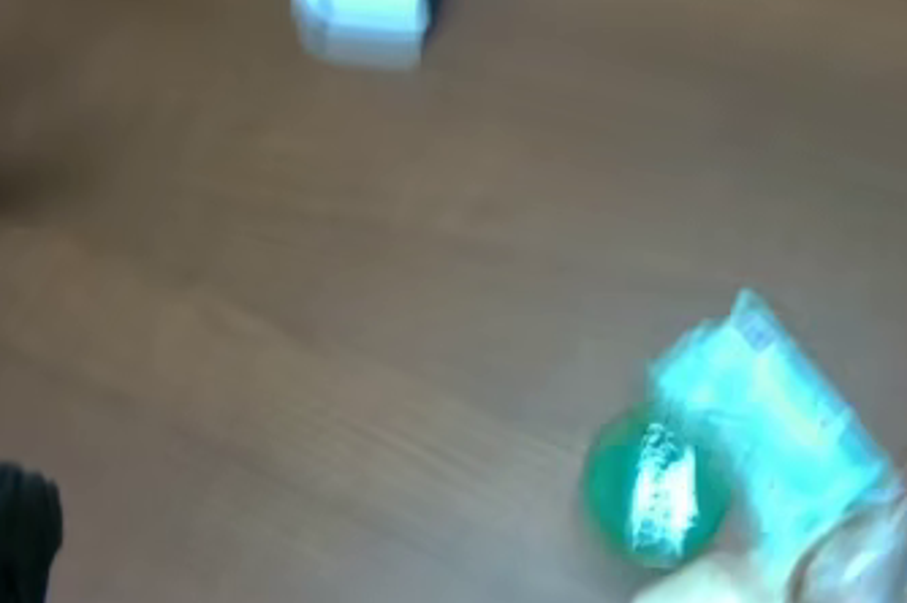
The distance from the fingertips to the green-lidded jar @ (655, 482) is 31.8 cm.
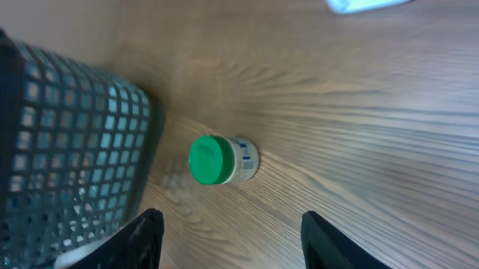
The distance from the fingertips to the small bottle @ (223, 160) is 20.9 cm.
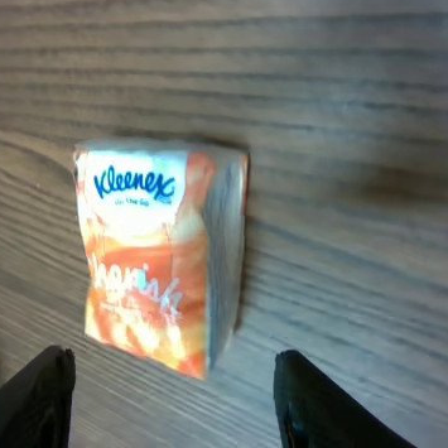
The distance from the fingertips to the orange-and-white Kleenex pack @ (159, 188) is 4.9 cm.
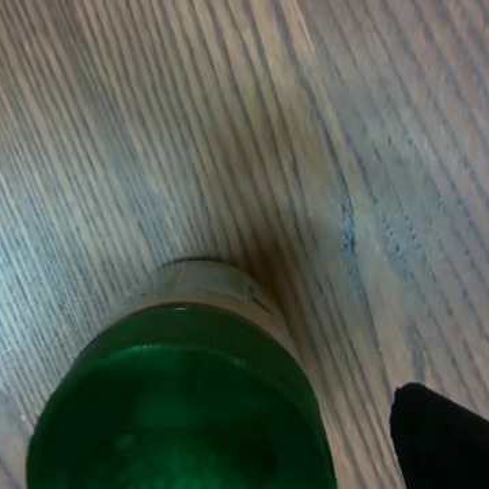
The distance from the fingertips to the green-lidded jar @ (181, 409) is 0.8 cm.
